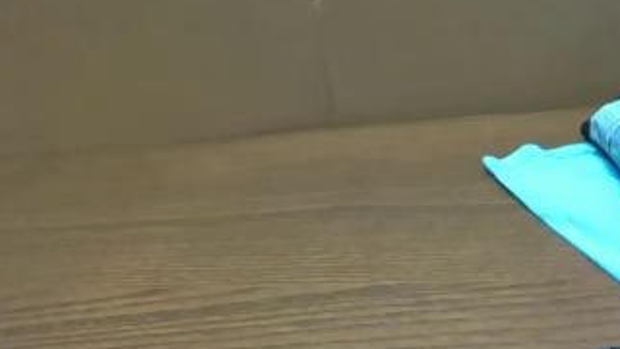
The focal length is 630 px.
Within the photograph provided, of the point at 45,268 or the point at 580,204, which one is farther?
the point at 45,268

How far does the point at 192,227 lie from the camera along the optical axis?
20.30 inches

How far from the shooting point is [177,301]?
16.94 inches

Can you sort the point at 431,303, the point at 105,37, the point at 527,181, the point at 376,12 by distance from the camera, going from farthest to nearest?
the point at 105,37
the point at 376,12
the point at 527,181
the point at 431,303

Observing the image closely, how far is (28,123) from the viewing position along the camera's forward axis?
0.70 metres

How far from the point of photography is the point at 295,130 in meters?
0.66

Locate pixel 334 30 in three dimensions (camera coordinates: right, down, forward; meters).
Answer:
(0.023, -0.139, 0.599)

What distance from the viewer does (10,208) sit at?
1.998 ft

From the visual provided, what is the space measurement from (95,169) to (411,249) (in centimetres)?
37.1

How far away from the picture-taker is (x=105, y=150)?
0.70 meters

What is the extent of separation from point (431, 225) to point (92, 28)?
0.40 metres

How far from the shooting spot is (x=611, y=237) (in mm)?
410

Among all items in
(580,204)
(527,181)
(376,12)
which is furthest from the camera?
(376,12)

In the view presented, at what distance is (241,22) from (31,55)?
0.767 feet

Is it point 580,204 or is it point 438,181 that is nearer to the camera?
point 580,204

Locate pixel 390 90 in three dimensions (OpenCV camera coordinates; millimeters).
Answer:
(79, -84, 625)

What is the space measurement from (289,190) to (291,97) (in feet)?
0.43

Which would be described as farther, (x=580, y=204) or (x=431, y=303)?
(x=580, y=204)

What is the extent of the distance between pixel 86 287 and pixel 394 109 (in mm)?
339

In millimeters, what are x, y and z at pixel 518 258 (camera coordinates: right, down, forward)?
(134, 54, 412)

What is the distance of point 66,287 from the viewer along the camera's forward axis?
467 millimetres

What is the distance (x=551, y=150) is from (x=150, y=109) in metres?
0.40

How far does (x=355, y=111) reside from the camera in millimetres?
641
